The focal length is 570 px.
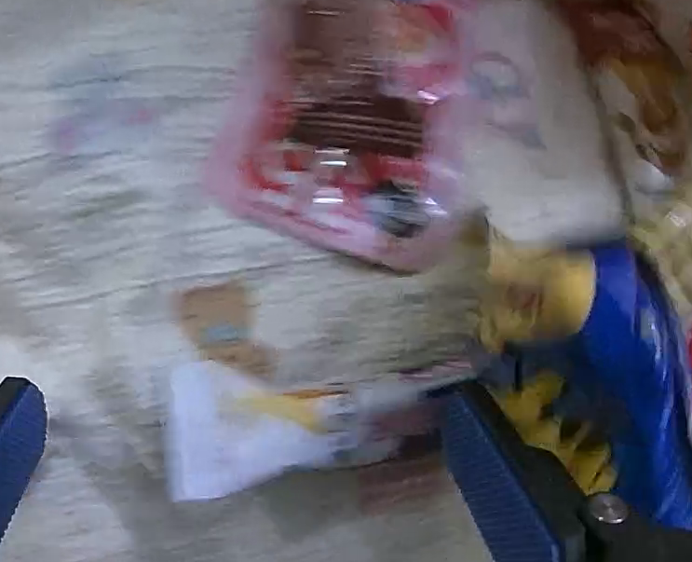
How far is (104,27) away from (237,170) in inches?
1.83

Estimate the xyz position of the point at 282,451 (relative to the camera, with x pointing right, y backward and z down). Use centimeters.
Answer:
(-1.3, -12.6, 3.9)

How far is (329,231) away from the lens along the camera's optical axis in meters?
0.132

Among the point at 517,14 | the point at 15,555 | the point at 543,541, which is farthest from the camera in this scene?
the point at 517,14

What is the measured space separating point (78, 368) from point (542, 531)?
0.100 meters

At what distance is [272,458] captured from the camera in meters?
0.125

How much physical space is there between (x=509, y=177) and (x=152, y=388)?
104 mm

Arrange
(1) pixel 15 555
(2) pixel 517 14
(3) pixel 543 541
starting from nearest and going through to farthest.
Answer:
(3) pixel 543 541 → (1) pixel 15 555 → (2) pixel 517 14

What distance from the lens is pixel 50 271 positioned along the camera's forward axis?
4.57 inches

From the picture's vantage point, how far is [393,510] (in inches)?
5.33

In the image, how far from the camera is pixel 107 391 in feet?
0.390

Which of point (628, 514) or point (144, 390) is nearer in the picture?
point (628, 514)

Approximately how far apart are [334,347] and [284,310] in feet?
0.048

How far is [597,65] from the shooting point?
155 mm

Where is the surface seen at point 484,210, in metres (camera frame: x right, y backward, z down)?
(0.036, -0.146, -0.018)

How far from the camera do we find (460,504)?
141 millimetres

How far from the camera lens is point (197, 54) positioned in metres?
0.123

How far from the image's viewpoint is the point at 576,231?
0.153 m

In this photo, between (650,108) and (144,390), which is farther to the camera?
(650,108)

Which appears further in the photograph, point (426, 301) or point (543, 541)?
point (426, 301)

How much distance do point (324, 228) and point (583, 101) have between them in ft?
0.297

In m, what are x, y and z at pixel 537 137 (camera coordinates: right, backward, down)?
(0.055, -0.152, -0.039)

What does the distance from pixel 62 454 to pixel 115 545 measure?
0.026 m
